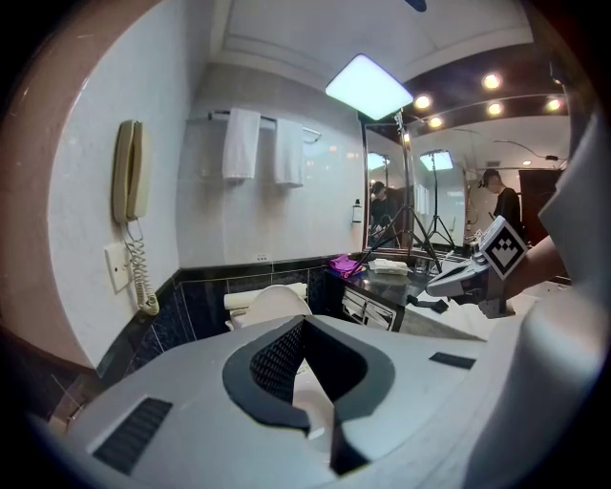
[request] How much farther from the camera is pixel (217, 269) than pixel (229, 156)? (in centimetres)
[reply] Approximately 11.2 cm
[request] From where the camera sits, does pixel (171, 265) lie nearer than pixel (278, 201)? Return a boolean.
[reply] True
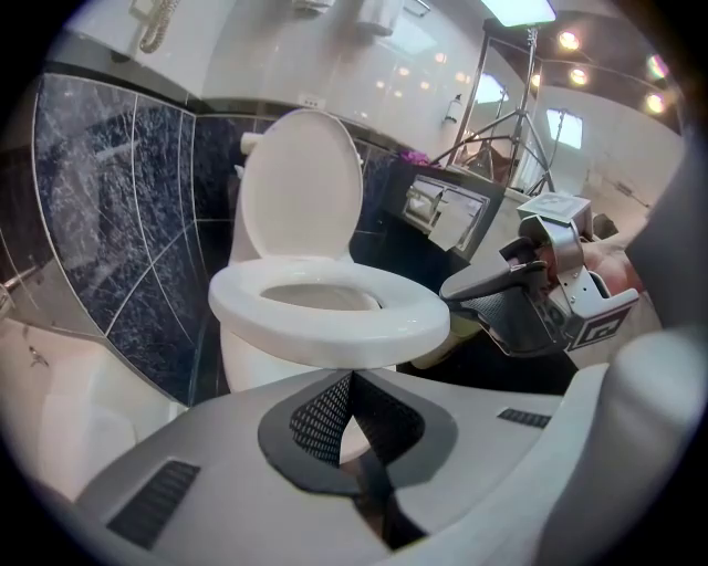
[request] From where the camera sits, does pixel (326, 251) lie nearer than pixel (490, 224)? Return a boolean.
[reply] False
